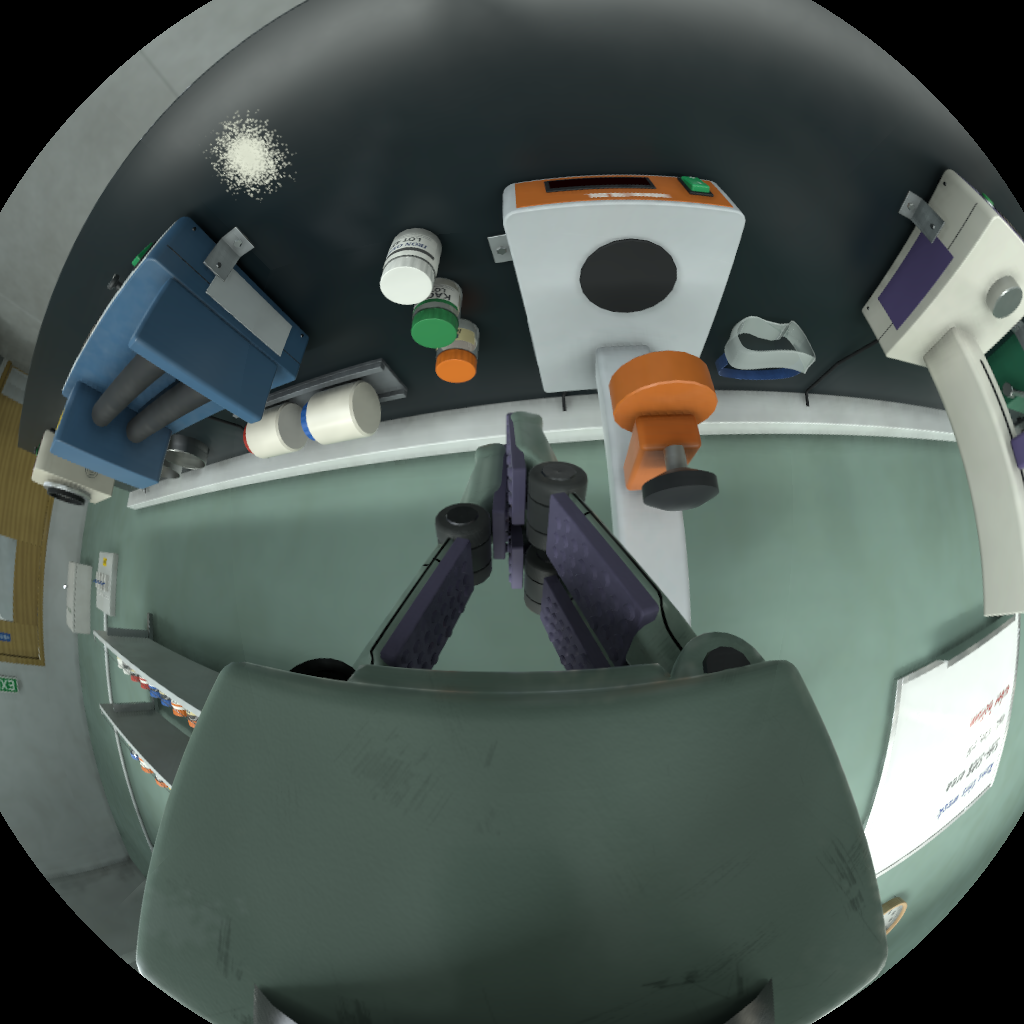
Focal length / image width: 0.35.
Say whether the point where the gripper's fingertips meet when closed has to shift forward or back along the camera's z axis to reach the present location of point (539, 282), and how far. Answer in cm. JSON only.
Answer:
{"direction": "forward", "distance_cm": 17.2}

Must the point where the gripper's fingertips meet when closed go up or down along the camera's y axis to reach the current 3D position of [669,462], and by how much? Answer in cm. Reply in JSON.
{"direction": "up", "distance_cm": 2.4}

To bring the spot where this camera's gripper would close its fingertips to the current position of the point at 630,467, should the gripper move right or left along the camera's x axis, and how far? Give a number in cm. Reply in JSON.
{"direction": "right", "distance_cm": 10.6}

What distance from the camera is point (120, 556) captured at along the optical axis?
102.9 cm

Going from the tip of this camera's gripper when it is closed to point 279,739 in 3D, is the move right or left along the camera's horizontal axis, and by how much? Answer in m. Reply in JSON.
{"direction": "left", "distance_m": 0.025}

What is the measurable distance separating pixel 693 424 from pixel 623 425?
5.7 cm

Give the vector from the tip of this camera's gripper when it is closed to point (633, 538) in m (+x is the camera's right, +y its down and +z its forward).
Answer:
(0.121, 0.037, 0.207)

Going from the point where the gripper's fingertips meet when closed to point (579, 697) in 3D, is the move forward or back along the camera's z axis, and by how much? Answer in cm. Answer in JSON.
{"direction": "back", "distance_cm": 9.4}

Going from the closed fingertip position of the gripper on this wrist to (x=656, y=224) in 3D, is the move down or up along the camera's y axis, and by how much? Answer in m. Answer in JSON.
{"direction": "up", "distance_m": 0.238}

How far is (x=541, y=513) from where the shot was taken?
8.7 centimetres

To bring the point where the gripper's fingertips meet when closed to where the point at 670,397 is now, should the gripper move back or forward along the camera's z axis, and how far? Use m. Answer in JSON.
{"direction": "forward", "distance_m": 0.097}

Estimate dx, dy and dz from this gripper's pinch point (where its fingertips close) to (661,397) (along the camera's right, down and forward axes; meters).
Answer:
(0.107, -0.070, 0.098)

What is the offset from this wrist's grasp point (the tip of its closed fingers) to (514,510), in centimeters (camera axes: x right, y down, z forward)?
(0.2, 1.0, -3.2)

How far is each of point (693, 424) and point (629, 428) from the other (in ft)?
0.178

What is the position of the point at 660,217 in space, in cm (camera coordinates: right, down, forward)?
(12.6, -25.0, 21.2)

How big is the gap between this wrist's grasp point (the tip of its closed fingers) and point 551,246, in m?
0.263

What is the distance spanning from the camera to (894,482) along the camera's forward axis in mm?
504

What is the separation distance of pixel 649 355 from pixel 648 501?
102 millimetres

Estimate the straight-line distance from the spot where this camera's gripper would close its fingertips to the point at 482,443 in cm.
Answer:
57.0

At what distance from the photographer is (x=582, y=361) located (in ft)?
1.408
